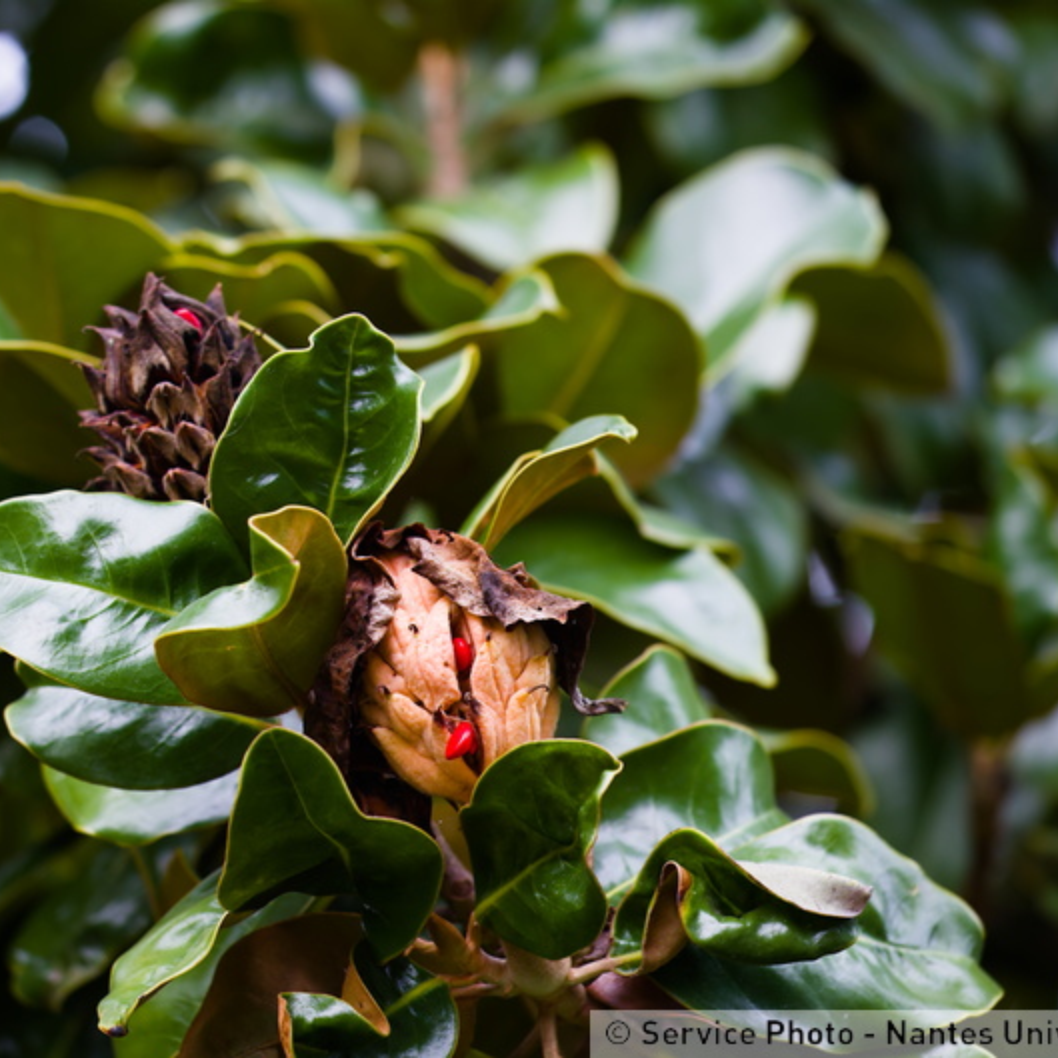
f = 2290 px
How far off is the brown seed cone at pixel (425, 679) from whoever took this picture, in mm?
598 mm
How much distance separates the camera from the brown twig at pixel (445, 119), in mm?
1148 mm
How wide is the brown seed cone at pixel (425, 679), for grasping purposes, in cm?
6.4 cm
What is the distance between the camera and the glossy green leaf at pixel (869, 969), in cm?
62.8 cm
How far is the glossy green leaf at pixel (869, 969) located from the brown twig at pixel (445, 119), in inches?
24.5 in
